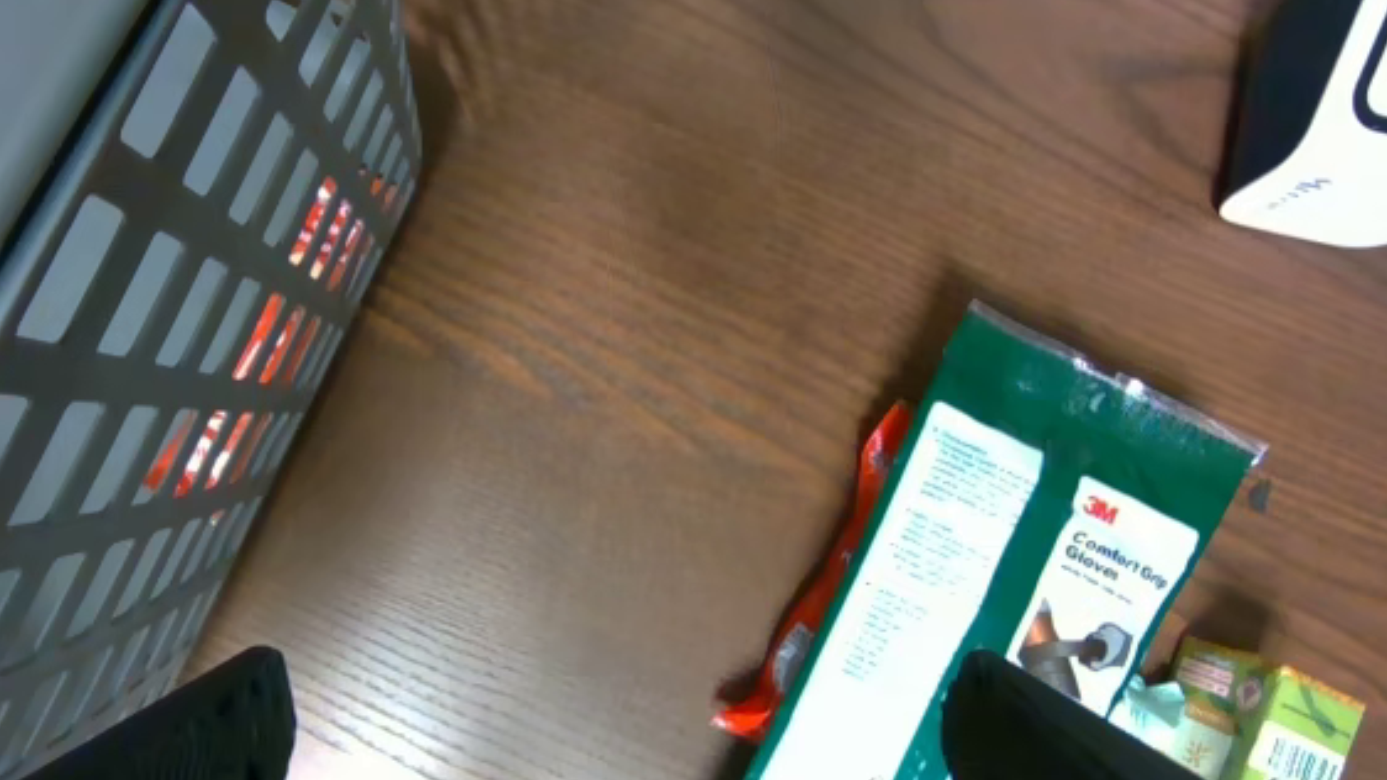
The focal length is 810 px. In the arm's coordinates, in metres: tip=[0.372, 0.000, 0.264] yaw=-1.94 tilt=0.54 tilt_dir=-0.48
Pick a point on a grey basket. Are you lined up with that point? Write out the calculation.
Grey basket: at (60, 410)
Spot straight below the gripper: (567, 533)
Offset right in the image ≈ -0.099 m
Offset up in the image ≈ 0.036 m
Image right, in the arm's axes = (cos(yaw), sin(yaw)) = (cos(-1.94), sin(-1.94)) = (-0.361, -0.933)
Image up, in the arm's axes = (-sin(yaw), cos(yaw)) = (0.933, -0.361)
Move = offset right × image right + offset up × image up = -0.099 × (-0.361, -0.933) + 0.036 × (0.933, -0.361) = (0.069, 0.079) m
Goal = tip + move = (0.372, 0.000) + (0.069, 0.079) = (0.441, 0.079) m
Distance to move = √(0.069² + 0.079²) = 0.105 m
Lined up (within 0.02 m)? 0.105 ≥ 0.02, so no
